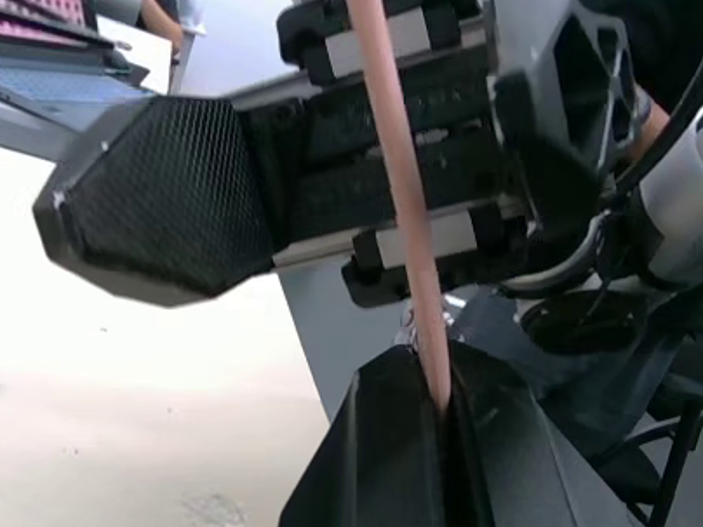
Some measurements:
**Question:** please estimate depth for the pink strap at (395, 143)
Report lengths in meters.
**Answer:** 0.080 meters

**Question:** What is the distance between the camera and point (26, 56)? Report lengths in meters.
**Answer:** 0.909 meters

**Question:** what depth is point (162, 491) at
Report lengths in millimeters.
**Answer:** 281 millimeters

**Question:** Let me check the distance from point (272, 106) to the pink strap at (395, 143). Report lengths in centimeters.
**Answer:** 5.9 centimeters

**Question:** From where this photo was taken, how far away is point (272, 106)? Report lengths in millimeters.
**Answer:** 133 millimeters

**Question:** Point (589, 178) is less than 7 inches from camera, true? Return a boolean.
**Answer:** True

